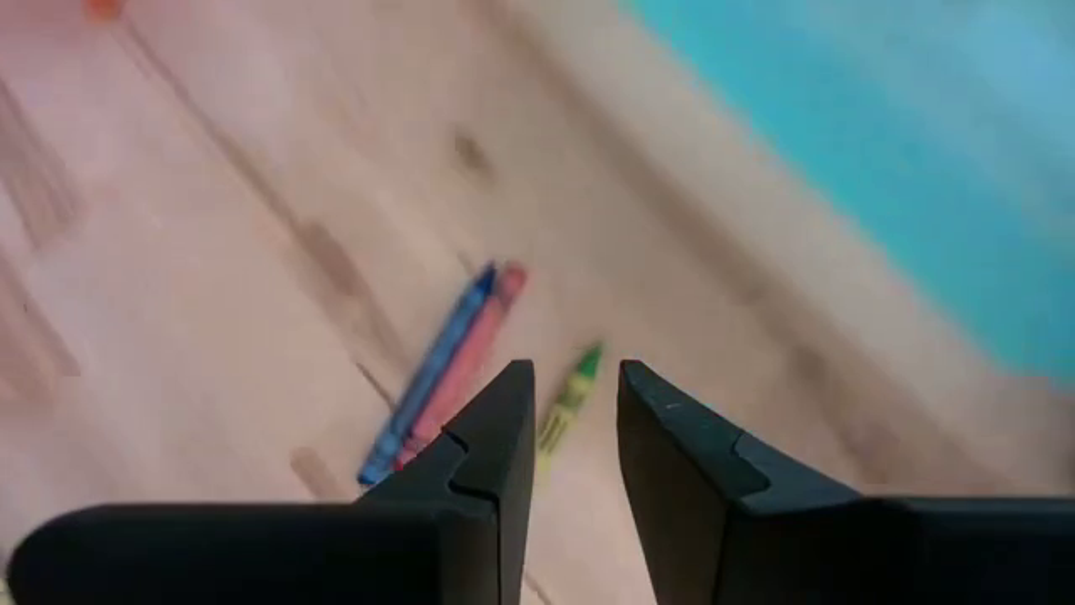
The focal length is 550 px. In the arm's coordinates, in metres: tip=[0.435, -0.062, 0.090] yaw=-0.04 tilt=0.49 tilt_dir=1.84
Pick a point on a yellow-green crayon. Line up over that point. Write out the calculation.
Yellow-green crayon: pixel (568, 399)
Spot straight below the gripper: (603, 377)
Gap right in the image: about -0.012 m
Gap up in the image: about -0.007 m
Image right, in the arm's axes = (cos(yaw), sin(yaw)) = (cos(-0.04), sin(-0.04)) = (0.999, -0.040)
Image up, in the arm's axes = (-sin(yaw), cos(yaw)) = (0.040, 0.999)
Move = gap right * image right + gap up * image up = -0.012 * (0.999, -0.040) + (-0.007) * (0.040, 0.999) = (-0.012, -0.007) m
Goal = tip + move = (0.435, -0.062) + (-0.012, -0.007) = (0.423, -0.069) m
Distance to move = sqrt((-0.012)^2 + (-0.007)^2) = 0.014 m
Lined up to begin with (within 0.02 m)? 0.014 < 0.02, so yes
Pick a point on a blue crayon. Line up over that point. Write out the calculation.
Blue crayon: pixel (434, 370)
Spot straight below the gripper: (603, 377)
Gap right in the image: about -0.059 m
Gap up in the image: about 0.002 m
Image right, in the arm's axes = (cos(yaw), sin(yaw)) = (cos(-0.04), sin(-0.04)) = (0.999, -0.040)
Image up, in the arm's axes = (-sin(yaw), cos(yaw)) = (0.040, 0.999)
Move = gap right * image right + gap up * image up = -0.059 * (0.999, -0.040) + 0.002 * (0.040, 0.999) = (-0.059, 0.004) m
Goal = tip + move = (0.435, -0.062) + (-0.059, 0.004) = (0.376, -0.058) m
Distance to move = sqrt((-0.059)^2 + 0.004^2) = 0.059 m
Lined up to begin with (within 0.02 m)? 0.059 >= 0.02, so no
